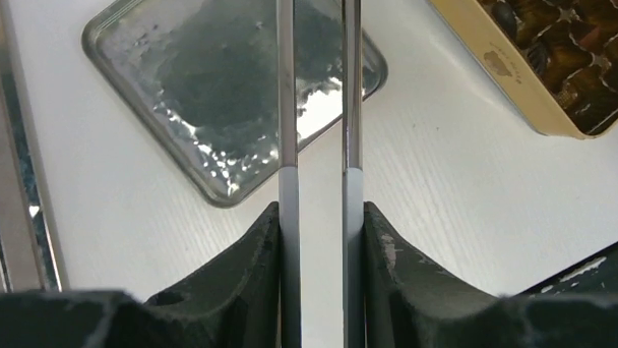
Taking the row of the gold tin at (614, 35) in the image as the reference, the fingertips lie below it.
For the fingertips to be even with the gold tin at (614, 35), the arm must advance 217 mm.
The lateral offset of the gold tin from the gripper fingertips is 234 mm right.
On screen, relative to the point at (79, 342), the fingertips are higher.
